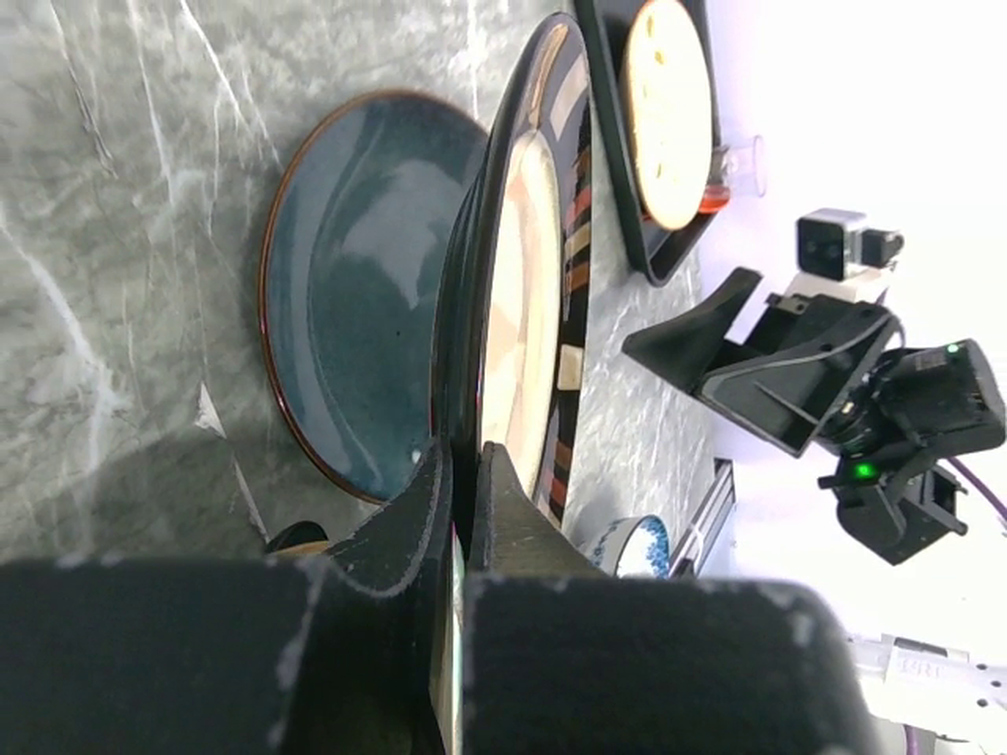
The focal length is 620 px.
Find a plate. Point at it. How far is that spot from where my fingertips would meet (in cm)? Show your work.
Where the fingertips would meet: at (476, 454), depth ≈ 14.9 cm
Plate: at (375, 184), depth ≈ 30.2 cm
Ahead = object depth - fingertip depth = 30.2 - 14.9 = 15.3 cm
Right of the fingertips ≈ -5.6 cm
Down from the fingertips ≈ -11.4 cm
Straight-line distance = √(ahead² + right² + down²) = √(15.3² + (-5.6)² + (-11.4)²) = 19.9 cm
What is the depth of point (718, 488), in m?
0.858
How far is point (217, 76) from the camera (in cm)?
24.9
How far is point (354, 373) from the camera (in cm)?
30.4
